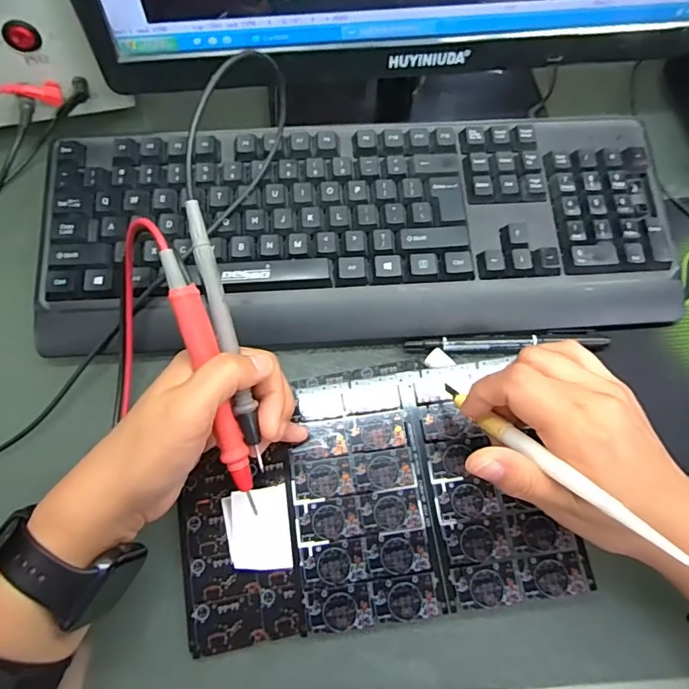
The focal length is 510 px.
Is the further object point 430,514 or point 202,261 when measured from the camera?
point 430,514

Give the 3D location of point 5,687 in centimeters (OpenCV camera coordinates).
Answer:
(-14.4, 14.6, 21.7)

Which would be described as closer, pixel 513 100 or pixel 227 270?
pixel 227 270

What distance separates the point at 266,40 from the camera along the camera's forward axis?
0.335 m

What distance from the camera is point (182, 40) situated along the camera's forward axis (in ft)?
1.092

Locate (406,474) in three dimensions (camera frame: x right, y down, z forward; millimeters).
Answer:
(38, 80, 311)

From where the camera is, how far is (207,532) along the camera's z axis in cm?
29.9

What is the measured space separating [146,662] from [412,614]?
15.0cm

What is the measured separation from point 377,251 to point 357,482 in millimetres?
153

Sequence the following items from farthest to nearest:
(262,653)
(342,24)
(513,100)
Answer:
(513,100) → (342,24) → (262,653)

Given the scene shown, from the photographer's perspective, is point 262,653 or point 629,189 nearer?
point 262,653

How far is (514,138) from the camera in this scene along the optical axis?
37.3 cm

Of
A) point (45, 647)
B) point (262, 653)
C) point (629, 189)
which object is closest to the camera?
point (45, 647)

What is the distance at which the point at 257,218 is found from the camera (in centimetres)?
34.8

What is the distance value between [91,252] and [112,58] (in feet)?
0.419

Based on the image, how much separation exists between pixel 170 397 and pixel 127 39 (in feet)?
0.805

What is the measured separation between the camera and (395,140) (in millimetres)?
368

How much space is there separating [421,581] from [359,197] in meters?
0.248

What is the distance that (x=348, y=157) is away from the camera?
0.364m

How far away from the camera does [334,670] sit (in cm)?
28.0

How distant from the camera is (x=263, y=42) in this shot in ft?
1.100

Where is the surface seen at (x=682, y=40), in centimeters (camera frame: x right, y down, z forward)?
(26.0, -23.4, 39.1)

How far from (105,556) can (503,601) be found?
8.36 inches
